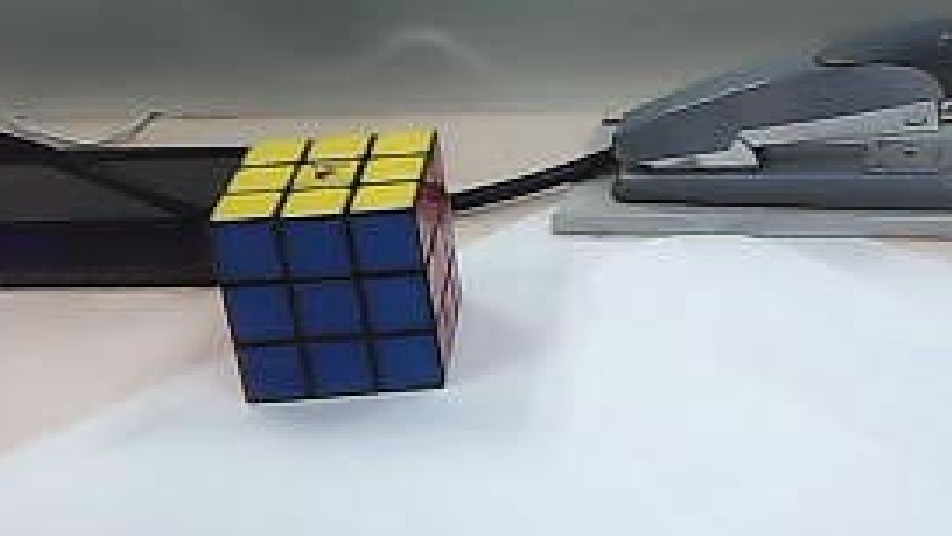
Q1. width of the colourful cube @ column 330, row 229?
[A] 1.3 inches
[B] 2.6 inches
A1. B

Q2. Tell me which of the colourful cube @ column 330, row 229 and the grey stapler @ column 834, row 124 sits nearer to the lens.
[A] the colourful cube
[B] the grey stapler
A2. A

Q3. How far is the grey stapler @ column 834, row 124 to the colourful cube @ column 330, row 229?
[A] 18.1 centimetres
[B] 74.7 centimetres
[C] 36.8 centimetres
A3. A

